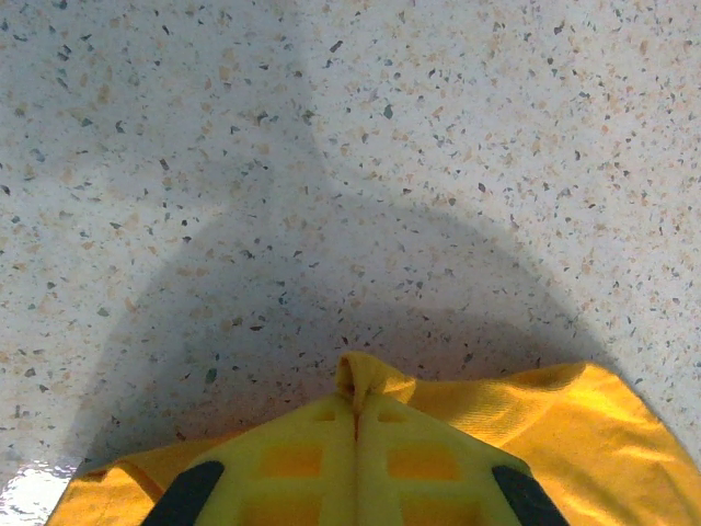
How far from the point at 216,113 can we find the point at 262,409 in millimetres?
97

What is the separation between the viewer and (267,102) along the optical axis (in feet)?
0.433

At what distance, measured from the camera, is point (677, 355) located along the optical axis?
7.79 inches

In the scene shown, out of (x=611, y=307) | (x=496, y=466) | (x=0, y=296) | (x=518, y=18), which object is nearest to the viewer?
(x=496, y=466)

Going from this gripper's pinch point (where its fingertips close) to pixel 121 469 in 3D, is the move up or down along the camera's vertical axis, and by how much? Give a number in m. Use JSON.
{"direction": "down", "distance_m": 0.027}

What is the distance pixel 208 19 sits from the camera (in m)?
0.124

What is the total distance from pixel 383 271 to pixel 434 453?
8.5 cm

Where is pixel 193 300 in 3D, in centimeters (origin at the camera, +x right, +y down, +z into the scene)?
(-5.0, 1.2, 13.4)

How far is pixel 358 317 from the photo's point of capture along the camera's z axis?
151 mm

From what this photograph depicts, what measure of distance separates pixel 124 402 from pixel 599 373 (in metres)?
0.182

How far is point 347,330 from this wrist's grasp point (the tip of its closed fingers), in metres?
0.058

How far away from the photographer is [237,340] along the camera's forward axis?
0.459ft

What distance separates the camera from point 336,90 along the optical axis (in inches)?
5.40

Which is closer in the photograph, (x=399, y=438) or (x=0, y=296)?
(x=399, y=438)

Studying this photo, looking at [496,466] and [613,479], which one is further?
[613,479]

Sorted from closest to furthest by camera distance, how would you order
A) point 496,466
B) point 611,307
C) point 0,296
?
1. point 496,466
2. point 0,296
3. point 611,307

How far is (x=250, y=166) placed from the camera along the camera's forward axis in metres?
0.133

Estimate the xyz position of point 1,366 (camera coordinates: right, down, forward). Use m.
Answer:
(-0.101, 0.030, 0.122)

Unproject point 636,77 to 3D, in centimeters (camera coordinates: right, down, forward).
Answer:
(11.5, -7.4, 16.9)

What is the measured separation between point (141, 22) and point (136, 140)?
0.033 m

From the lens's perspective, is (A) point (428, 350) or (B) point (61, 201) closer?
(B) point (61, 201)

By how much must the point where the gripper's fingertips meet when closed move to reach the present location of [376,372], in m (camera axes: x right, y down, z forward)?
(0.005, -0.009, 0.006)

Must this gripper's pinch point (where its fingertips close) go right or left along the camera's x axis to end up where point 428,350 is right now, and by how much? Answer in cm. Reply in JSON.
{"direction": "right", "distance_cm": 2.8}

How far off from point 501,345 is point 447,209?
60 mm

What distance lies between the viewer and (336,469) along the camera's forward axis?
0.062m

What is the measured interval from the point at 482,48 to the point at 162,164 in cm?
11.5

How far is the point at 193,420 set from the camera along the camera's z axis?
14.0cm
